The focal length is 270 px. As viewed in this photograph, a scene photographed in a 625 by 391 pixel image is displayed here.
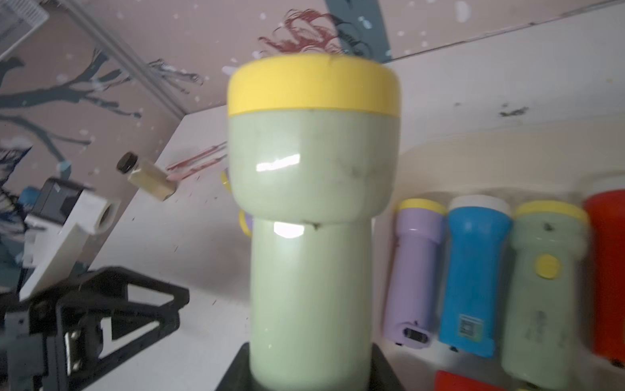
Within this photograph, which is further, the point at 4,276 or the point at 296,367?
the point at 4,276

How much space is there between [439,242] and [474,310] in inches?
2.39

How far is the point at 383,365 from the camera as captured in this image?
0.265 ft

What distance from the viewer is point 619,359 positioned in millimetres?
161

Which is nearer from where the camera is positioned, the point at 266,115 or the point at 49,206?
the point at 266,115

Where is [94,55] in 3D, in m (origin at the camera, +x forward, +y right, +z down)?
(0.658, -0.532, -0.317)

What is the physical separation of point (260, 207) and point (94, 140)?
0.802m

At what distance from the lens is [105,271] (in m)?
0.258

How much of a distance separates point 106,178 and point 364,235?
0.818 m

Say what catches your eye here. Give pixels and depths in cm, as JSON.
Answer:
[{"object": "pale green flashlight", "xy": [312, 215], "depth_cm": 6.3}]

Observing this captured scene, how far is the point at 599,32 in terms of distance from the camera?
311mm

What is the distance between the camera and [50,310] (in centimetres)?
19.5

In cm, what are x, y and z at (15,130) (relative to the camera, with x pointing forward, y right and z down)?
(55.0, -61.2, -12.4)

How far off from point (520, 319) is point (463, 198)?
0.093 metres

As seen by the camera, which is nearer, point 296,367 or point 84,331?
point 296,367

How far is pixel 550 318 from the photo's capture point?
0.175 metres

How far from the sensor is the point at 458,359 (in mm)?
214

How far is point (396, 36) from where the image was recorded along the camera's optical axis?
1.536 feet
